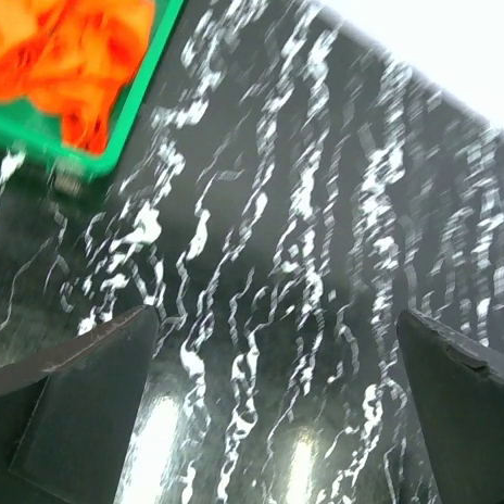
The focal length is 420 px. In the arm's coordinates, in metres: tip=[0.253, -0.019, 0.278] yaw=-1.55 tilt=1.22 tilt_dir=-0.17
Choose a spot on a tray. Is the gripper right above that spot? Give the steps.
Tray: at (14, 125)
Where the gripper would land: (139, 364)
Error right in the image ≈ -0.123 m
Error up in the image ≈ 0.172 m
Image right, in the arm's axes = (cos(yaw), sin(yaw)) = (cos(-1.55), sin(-1.55)) = (0.021, -1.000)
Image up, in the arm's axes = (-sin(yaw), cos(yaw)) = (1.000, 0.021)
Move = error right × image right + error up × image up = -0.123 × (0.021, -1.000) + 0.172 × (1.000, 0.021) = (0.169, 0.127) m
Target = tip + move = (0.253, -0.019) + (0.169, 0.127) = (0.422, 0.108) m
Distance to move = √(0.169² + 0.127²) = 0.211 m
Lined up (within 0.02 m)? 0.211 ≥ 0.02, so no
